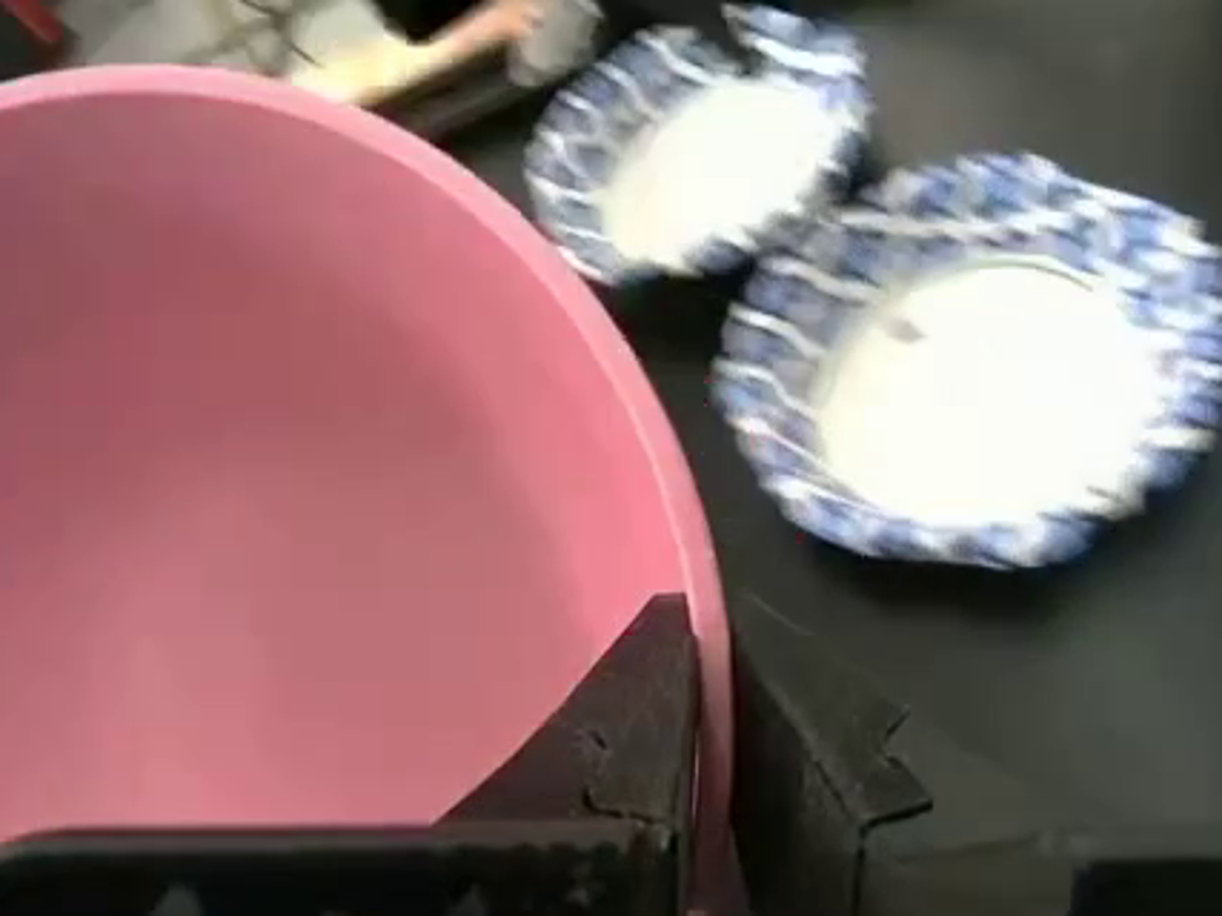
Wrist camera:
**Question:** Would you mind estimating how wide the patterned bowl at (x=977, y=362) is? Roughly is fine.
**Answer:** Something like 18 cm.

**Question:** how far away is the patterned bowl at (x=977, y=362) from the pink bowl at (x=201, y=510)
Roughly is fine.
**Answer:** Estimated: 33 cm.

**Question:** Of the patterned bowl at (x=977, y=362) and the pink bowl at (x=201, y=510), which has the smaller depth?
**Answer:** I'd say the pink bowl.

